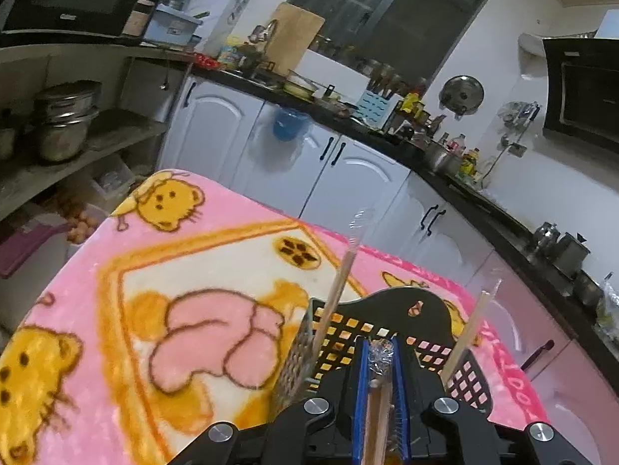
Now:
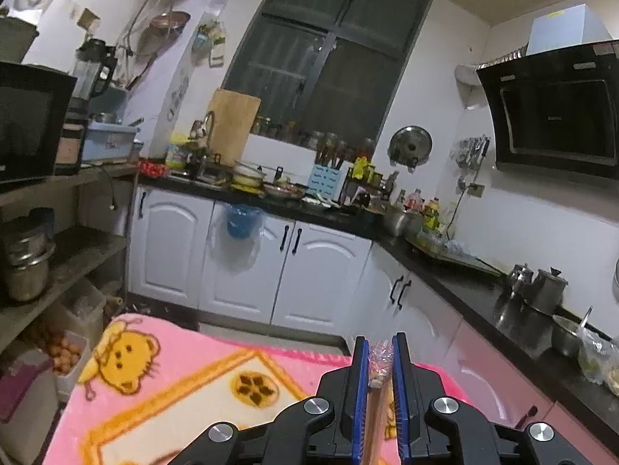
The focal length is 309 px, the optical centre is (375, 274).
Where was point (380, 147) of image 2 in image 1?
[433, 88]
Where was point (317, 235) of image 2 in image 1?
[359, 152]
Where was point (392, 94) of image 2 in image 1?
[455, 43]
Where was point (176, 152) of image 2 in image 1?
[230, 53]
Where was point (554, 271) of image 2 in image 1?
[580, 238]
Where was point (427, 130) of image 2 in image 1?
[481, 83]
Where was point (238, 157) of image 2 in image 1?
[293, 67]
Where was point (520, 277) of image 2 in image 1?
[548, 234]
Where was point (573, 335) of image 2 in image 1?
[596, 285]
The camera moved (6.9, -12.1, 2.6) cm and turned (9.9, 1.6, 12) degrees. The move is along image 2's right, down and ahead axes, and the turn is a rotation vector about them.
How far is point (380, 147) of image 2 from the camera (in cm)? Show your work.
In image 1: (433, 88)
Lens distortion: too large to triangulate
Depth ≈ 197.1 cm
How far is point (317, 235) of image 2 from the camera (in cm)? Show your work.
In image 1: (359, 152)
Lens distortion: too large to triangulate
Depth ≈ 149.6 cm
